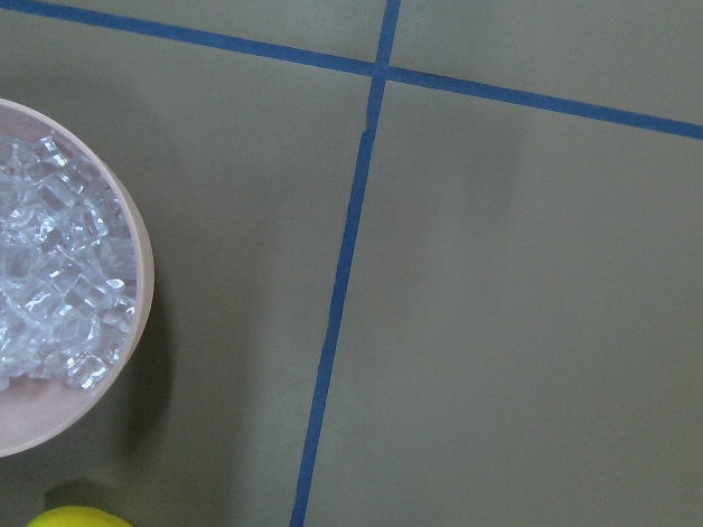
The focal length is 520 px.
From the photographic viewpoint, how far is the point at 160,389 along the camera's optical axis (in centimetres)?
38.0

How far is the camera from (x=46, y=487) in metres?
0.381

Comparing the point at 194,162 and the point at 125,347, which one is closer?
the point at 125,347

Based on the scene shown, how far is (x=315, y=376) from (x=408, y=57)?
0.243 meters

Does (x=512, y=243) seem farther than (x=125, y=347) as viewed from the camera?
Yes

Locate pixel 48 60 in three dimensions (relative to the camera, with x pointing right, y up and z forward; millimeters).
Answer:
(-218, 146, 371)

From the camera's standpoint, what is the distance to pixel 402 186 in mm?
378

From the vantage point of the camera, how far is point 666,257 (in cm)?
38.3

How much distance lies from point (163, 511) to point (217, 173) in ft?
0.830

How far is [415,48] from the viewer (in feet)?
1.230

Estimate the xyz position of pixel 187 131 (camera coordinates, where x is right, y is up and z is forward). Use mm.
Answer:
(-119, 96, 374)

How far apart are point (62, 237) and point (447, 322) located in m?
0.265

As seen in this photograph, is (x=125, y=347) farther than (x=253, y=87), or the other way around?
(x=253, y=87)

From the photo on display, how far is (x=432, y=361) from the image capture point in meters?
0.384

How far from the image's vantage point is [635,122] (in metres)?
0.380

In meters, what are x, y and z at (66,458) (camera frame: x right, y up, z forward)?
(-0.210, -0.144, 0.381)

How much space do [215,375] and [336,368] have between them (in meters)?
0.089

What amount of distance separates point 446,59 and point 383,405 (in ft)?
0.845

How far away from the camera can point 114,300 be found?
32.4 cm

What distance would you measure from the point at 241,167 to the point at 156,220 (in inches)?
2.88

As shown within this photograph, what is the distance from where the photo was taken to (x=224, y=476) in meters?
0.384
